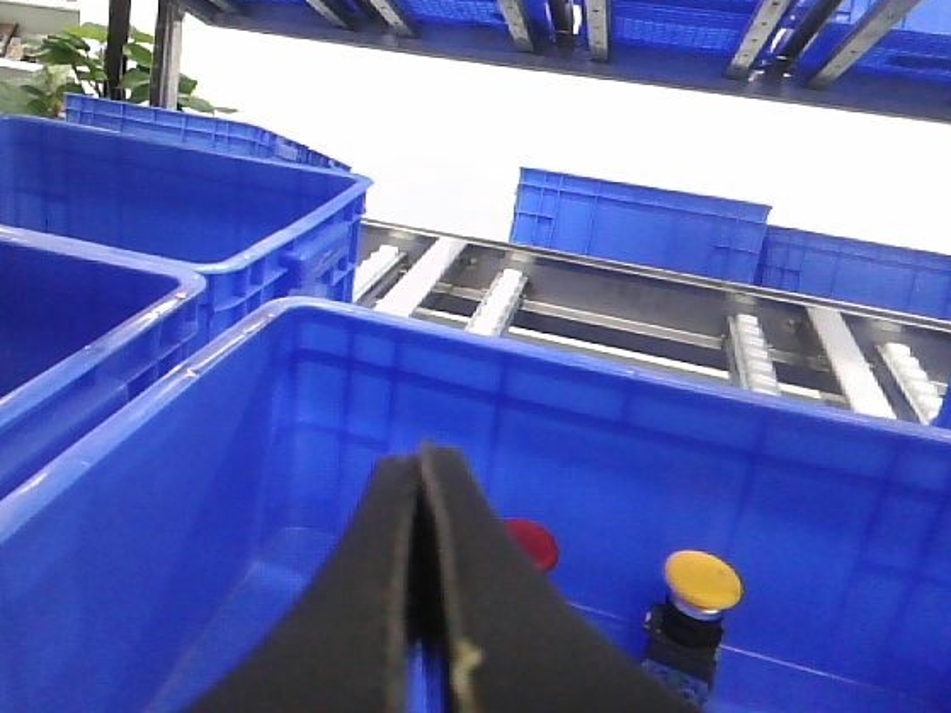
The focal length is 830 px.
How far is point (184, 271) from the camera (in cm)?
49.6
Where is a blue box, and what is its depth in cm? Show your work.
Location: (701, 235)
Opposite edges: (516, 206), (762, 244)
Apparent size = sqrt((762 - 516)^2 + (244 - 206)^2) = 249 px
Real size: about 31.1 cm
Distance = focal length * real size / apparent size = 830 * 31.1 / 249 = 103.7 cm
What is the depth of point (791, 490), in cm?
42.6
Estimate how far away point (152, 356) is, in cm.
44.2
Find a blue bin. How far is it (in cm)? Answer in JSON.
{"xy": [123, 581], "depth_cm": 34.9}
